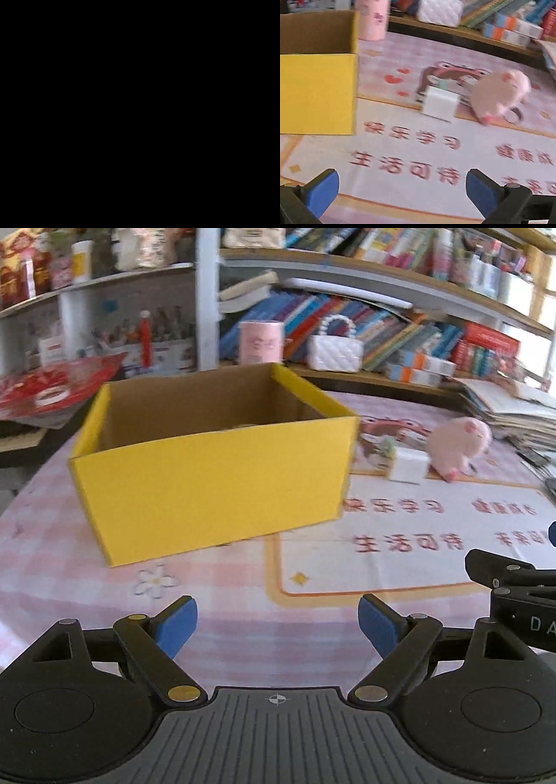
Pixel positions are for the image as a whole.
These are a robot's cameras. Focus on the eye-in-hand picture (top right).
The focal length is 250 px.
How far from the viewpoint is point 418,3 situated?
0.705m

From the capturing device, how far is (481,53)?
704 millimetres

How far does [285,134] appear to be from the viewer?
30.8cm

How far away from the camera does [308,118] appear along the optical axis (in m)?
0.301

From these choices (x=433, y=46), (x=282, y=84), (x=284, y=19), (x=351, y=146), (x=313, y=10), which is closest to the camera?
(x=282, y=84)

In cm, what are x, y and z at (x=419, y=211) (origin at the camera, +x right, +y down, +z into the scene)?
(0.3, 10.8, 25.7)

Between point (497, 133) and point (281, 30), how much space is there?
1.427ft

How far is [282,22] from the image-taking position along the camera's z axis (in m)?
0.404

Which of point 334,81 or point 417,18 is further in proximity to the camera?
point 417,18

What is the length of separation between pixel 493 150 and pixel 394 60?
30.4cm

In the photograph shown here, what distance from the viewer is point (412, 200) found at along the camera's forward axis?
0.269 metres

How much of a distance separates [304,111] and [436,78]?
0.966 ft

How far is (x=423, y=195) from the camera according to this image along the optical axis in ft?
0.909

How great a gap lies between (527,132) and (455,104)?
0.497 feet

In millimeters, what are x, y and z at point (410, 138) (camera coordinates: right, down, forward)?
(-10, 38, 352)

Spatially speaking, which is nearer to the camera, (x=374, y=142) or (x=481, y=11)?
(x=374, y=142)

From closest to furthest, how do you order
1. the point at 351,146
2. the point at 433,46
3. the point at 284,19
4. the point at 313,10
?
the point at 351,146, the point at 284,19, the point at 433,46, the point at 313,10

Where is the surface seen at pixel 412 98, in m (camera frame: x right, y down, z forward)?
(-0.010, -0.023, 0.436)

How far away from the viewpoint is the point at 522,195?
0.275ft

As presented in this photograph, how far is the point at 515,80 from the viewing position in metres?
0.365

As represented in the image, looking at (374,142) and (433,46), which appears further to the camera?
(433,46)

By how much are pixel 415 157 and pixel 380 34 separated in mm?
417

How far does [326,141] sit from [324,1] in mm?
722
